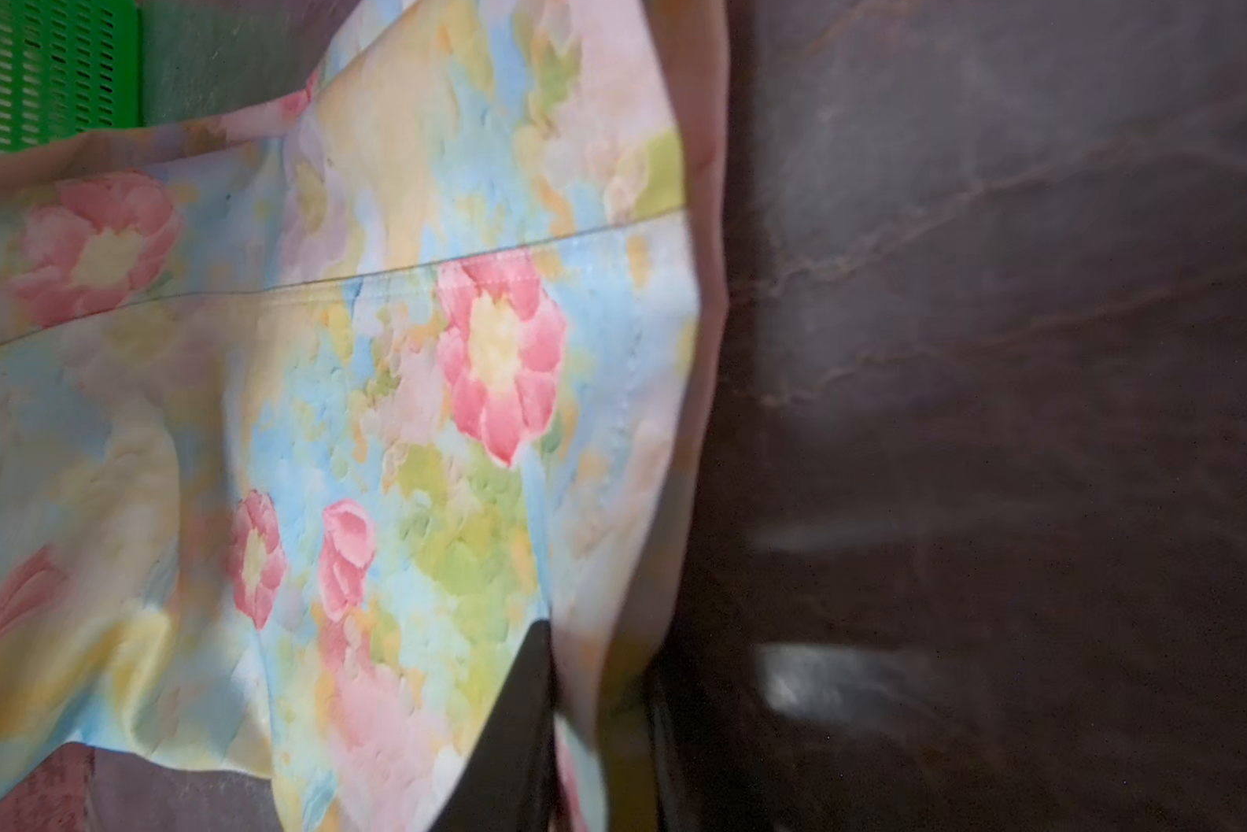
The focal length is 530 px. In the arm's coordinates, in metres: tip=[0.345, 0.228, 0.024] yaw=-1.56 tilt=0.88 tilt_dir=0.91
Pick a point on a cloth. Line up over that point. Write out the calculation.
Cloth: pixel (281, 374)
Where the gripper would land: (624, 629)
Error right in the picture ≈ -0.127 m
Error up in the picture ≈ 0.045 m
Picture right, in the arm's axes = (cos(yaw), sin(yaw)) = (cos(-1.56), sin(-1.56)) = (0.011, -1.000)
Picture up, in the arm's axes = (-sin(yaw), cos(yaw)) = (1.000, 0.011)
Move = error right × picture right + error up × picture up = -0.127 × (0.011, -1.000) + 0.045 × (1.000, 0.011) = (0.044, 0.127) m
Goal = tip + move = (0.345, 0.228) + (0.044, 0.127) = (0.389, 0.355) m
Distance to move = √(0.044² + 0.127²) = 0.134 m
Lined up before moving (within 0.02 m)? 0.134 ≥ 0.02, so no
